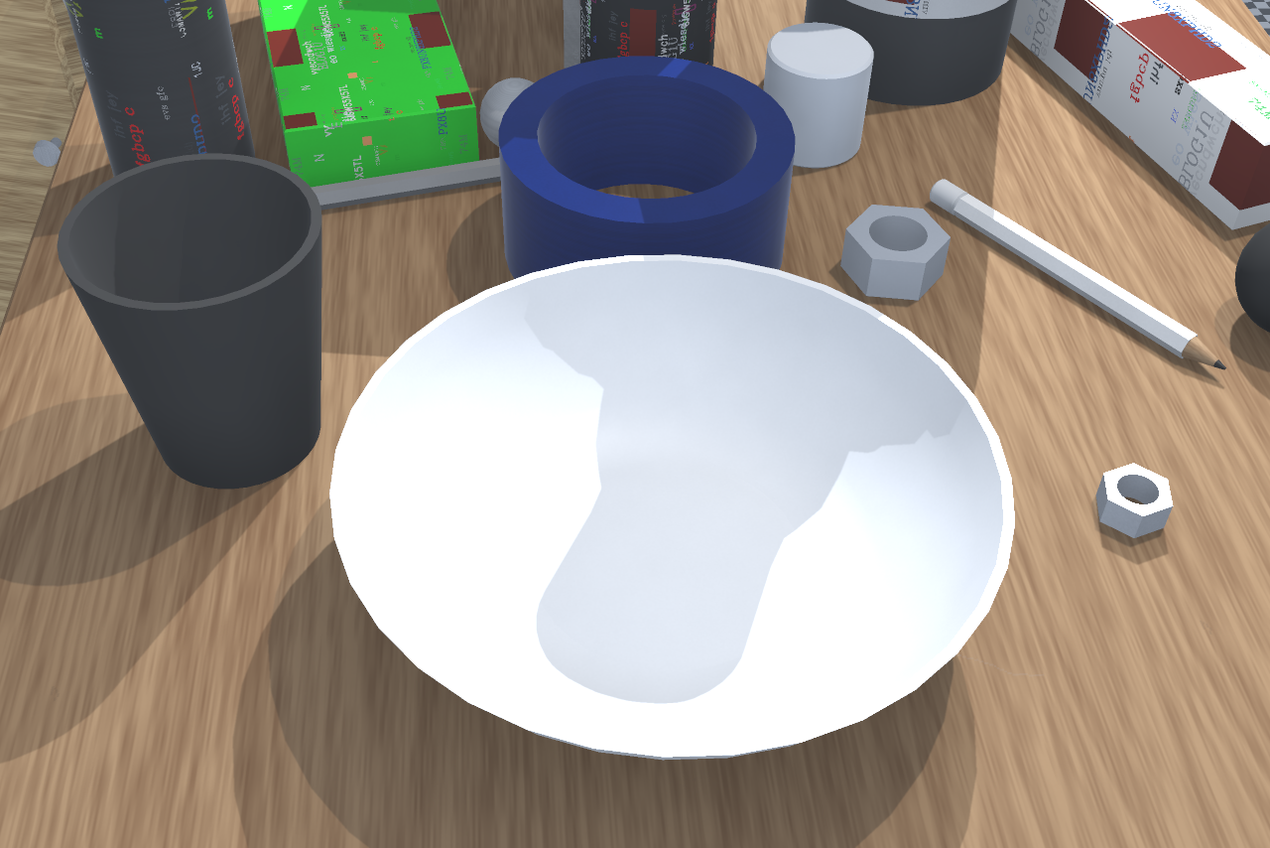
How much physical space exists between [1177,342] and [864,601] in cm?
16.6

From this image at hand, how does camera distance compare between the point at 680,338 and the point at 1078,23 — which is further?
the point at 1078,23

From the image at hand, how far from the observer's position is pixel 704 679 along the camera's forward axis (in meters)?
0.40

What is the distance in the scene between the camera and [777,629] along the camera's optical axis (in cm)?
40.8

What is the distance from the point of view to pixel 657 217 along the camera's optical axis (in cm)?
47.0

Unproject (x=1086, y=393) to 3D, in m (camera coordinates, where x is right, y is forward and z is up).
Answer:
(0.151, 0.485, 0.010)

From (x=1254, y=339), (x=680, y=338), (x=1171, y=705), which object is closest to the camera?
(x=1171, y=705)

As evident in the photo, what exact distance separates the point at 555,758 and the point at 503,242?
0.724 feet

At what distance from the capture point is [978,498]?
401mm

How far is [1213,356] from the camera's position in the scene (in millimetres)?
489

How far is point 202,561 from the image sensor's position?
426 mm

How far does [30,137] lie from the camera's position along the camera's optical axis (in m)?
1.50

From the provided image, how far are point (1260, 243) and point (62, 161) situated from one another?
443mm

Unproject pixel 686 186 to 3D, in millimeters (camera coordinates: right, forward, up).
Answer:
(20, 561, 92)

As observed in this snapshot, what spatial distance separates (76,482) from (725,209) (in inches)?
8.70

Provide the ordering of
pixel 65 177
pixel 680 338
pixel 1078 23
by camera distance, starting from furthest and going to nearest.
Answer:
pixel 1078 23
pixel 65 177
pixel 680 338

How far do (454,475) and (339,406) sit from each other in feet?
0.21

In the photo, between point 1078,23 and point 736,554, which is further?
point 1078,23

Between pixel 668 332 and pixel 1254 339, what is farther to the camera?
pixel 1254 339

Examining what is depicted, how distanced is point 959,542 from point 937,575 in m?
0.01

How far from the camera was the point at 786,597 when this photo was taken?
41.6cm

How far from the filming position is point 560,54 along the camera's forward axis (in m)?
0.63

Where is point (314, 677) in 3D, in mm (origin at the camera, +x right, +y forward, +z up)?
(-88, 398, -69)
